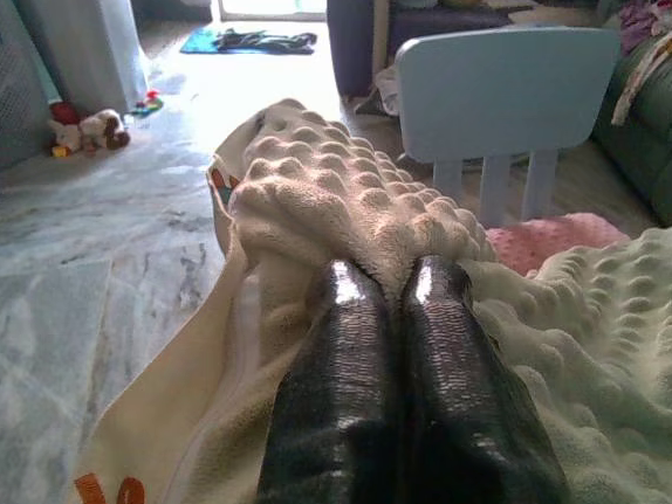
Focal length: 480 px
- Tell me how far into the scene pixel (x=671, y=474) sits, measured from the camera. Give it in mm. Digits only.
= 91
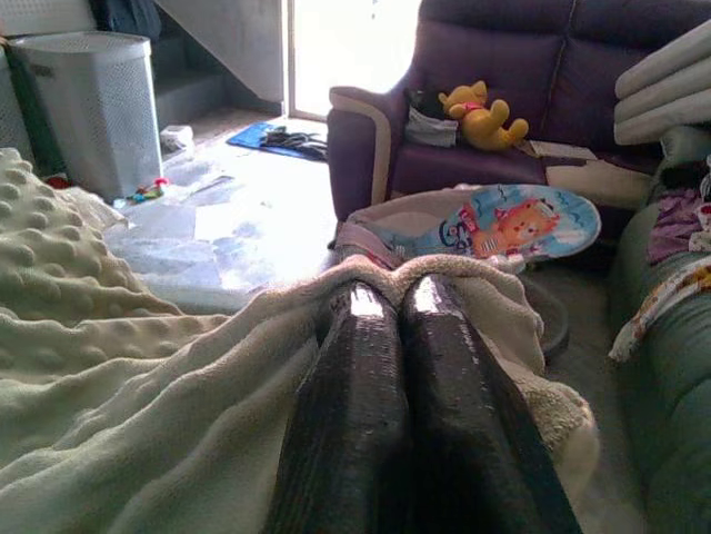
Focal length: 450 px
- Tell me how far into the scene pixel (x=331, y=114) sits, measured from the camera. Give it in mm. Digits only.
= 1433
